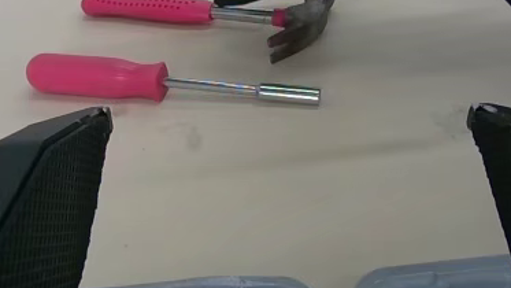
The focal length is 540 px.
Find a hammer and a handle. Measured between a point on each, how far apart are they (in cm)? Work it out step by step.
Hammer: pixel (302, 22), depth ~ 32.7 cm
Handle: pixel (55, 74), depth ~ 31.7 cm
Gap in the image plane ~ 15.0 cm
Depth gap = 32.7 - 31.7 = 1.0 cm
Straight-line distance = sqrt(gap in the image plane**2 + depth gap**2) = sqrt(15.0**2 + 1.0**2) = 15.0 cm
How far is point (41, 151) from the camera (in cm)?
7.3
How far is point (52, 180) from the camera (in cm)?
7.4
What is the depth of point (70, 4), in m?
0.417
